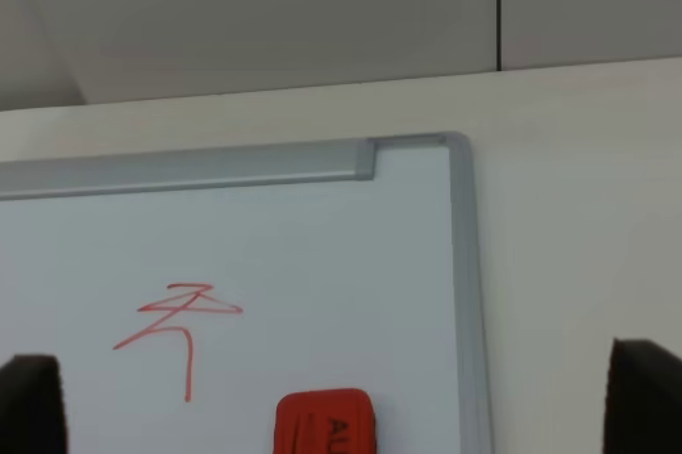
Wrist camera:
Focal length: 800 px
Prompt: How far from the tips of my gripper is the eraser, in metres?
Response: 0.350 m

